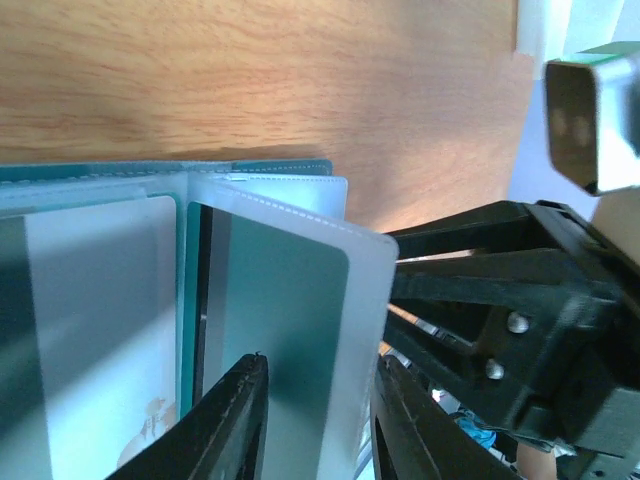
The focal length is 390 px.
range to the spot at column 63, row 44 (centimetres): 8.0
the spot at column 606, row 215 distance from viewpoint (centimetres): 14.9
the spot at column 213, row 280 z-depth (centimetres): 11.0
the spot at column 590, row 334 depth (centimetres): 12.0
